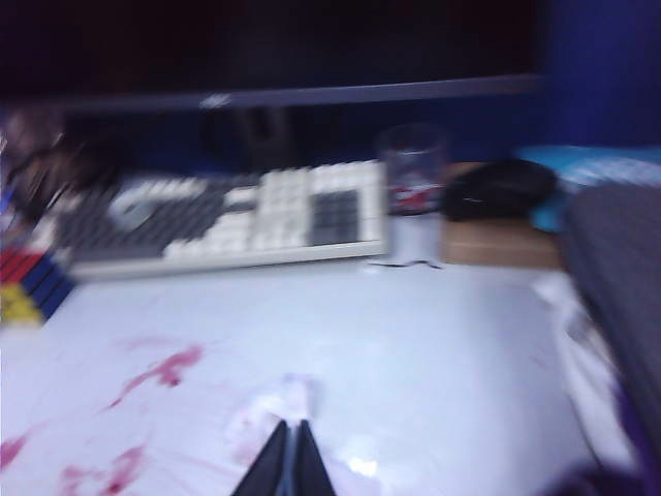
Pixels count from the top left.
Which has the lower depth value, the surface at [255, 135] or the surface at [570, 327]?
surface at [570, 327]
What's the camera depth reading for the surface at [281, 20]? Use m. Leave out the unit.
0.421
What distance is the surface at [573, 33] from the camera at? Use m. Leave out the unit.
0.510
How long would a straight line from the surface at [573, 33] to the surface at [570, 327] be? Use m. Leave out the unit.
0.331
